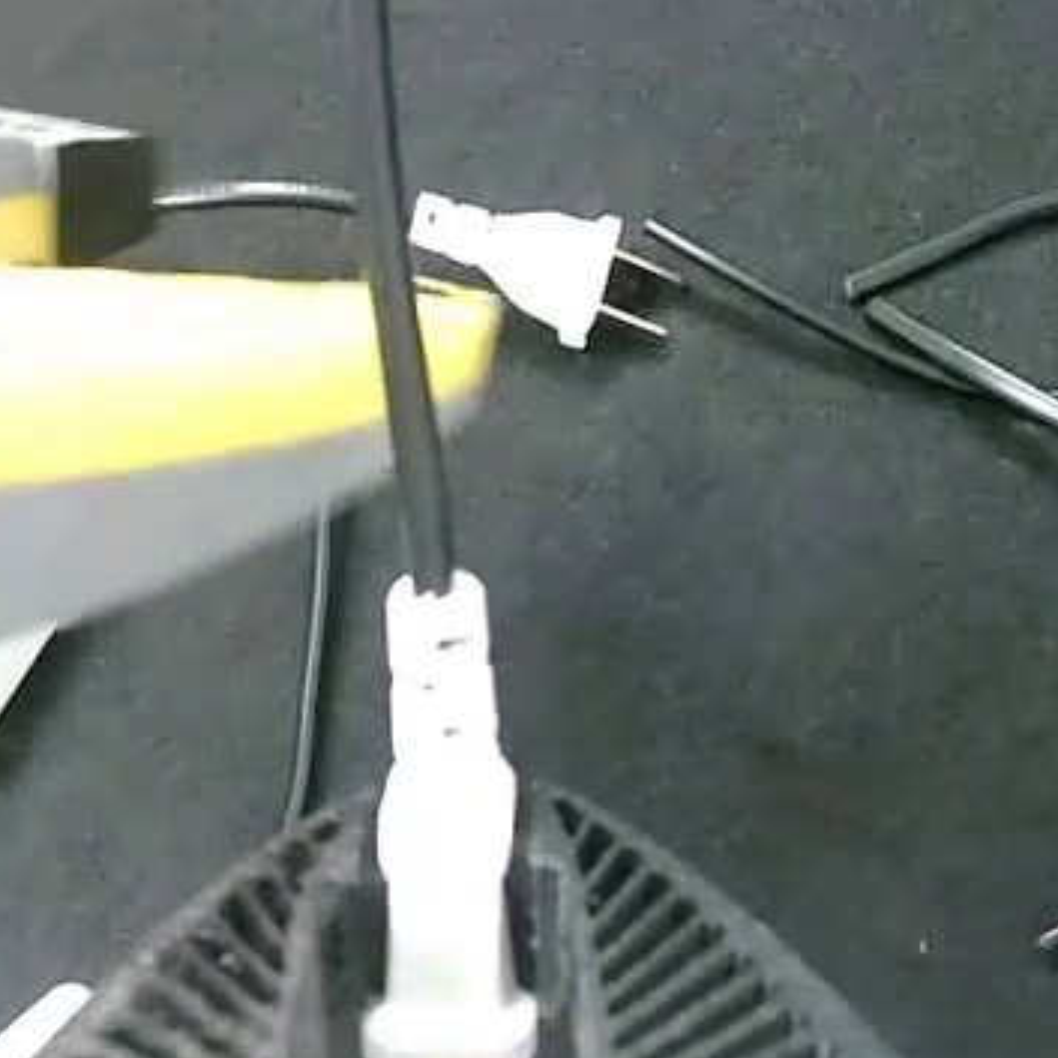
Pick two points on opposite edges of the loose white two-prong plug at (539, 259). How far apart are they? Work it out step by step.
Actual size ≈ 2.0 cm
Edges: (532, 320), (546, 210)
Size in the image = sqrt((546 - 532)^2 + (320 - 210)^2) = 111 px
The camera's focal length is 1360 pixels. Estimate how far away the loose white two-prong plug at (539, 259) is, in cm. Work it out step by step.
Depth = focal length * actual size / size in the image = 1360 * 2.0 / 111 = 24.5 cm
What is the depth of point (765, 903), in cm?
22.2
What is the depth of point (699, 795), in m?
0.23
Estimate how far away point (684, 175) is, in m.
0.27
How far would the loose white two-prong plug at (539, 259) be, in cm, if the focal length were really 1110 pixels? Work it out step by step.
Depth = focal length * actual size / size in the image = 1110 * 2.0 / 111 = 20.0 cm
